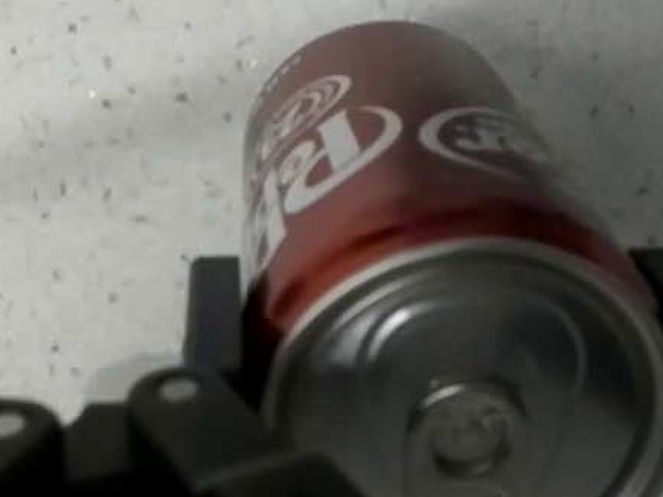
depth reading for the surface at 322,127: 17.7cm
nearer to lens (the surface at 145,436 / the surface at 66,144): The surface at 145,436
z offset the surface at 386,8 from the surface at 380,90: 7.1cm
the surface at 427,119 distance from viewpoint: 16.8cm
Distance (the surface at 145,436, the surface at 386,8): 15.9cm
